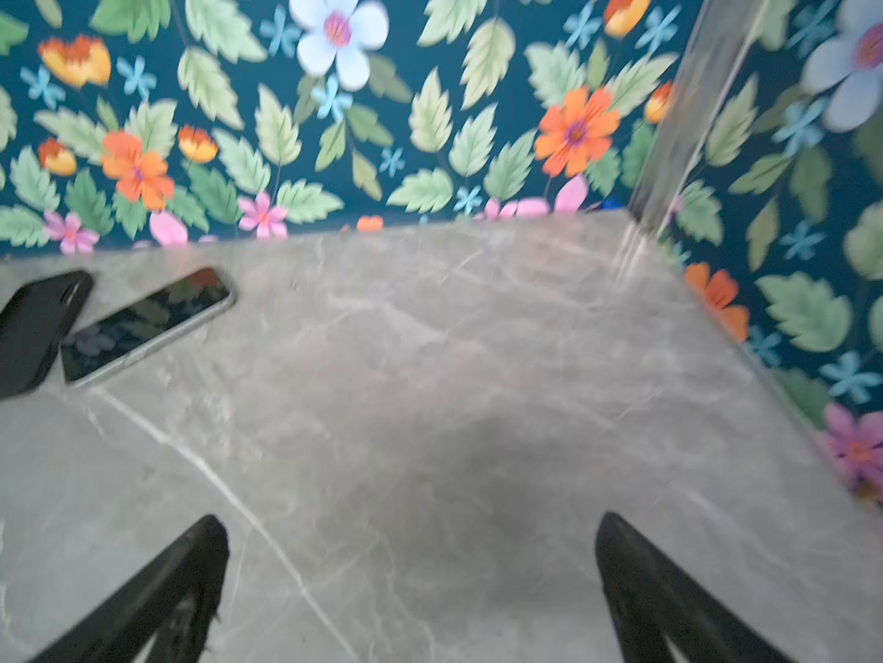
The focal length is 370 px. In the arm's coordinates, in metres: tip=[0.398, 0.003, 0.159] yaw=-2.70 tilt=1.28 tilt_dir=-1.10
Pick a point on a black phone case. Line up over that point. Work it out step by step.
Black phone case: pixel (9, 362)
Going straight down, the gripper lands at: (425, 636)
Offset right in the picture ~ -0.365 m
Offset up in the picture ~ 0.188 m
Picture right, in the arm's axes = (cos(yaw), sin(yaw)) = (cos(-2.70), sin(-2.70)) = (-0.904, -0.427)
Picture up, in the arm's axes = (-sin(yaw), cos(yaw)) = (0.427, -0.904)
Move = offset right * picture right + offset up * picture up = -0.365 * (-0.904, -0.427) + 0.188 * (0.427, -0.904) = (0.410, -0.014) m
Target = tip + move = (0.398, 0.003) + (0.410, -0.014) = (0.808, -0.011) m
Distance to move = sqrt(0.410**2 + (-0.014)**2) = 0.410 m
Lined up to begin with (within 0.02 m)? 0.410 >= 0.02, so no
